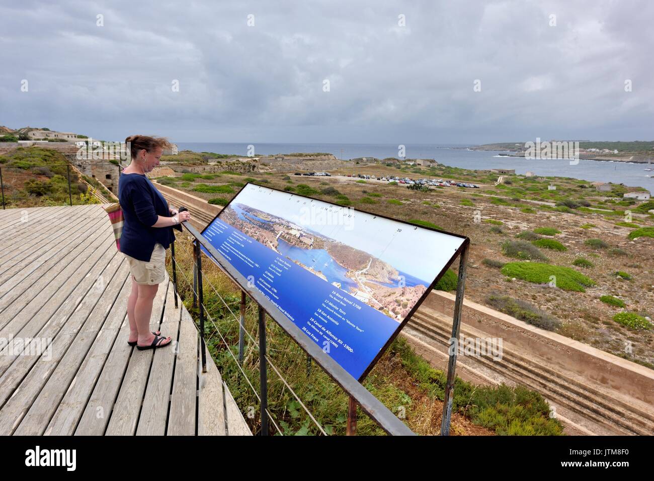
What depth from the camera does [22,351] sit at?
3.08 metres

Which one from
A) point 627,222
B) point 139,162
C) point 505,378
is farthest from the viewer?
point 627,222

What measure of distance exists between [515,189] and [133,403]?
164 feet

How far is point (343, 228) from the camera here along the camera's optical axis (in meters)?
3.15

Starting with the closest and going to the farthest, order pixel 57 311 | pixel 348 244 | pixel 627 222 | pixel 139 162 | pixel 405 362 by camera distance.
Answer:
pixel 139 162 → pixel 348 244 → pixel 57 311 → pixel 405 362 → pixel 627 222

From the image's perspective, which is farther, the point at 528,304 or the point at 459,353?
the point at 528,304

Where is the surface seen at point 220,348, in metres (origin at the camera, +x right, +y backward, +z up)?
(-1.07, -3.63, -1.08)

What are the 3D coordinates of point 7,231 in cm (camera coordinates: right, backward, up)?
(-618, -701, 18)

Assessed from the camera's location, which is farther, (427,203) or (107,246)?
(427,203)

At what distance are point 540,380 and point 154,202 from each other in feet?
24.0

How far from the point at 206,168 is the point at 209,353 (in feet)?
162

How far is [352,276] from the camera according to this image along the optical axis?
107 inches

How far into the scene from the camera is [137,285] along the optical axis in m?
2.83

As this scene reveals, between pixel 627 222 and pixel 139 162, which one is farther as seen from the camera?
pixel 627 222

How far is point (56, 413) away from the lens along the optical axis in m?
2.38

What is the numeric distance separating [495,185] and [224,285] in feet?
177

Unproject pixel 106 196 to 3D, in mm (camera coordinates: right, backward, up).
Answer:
(-10287, -16922, 2069)

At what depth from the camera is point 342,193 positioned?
31.0 m

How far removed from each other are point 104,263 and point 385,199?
915 inches

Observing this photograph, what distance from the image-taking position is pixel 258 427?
2588mm

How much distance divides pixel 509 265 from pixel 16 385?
1307cm

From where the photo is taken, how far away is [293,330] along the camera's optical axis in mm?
1515

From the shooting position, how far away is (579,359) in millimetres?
6793
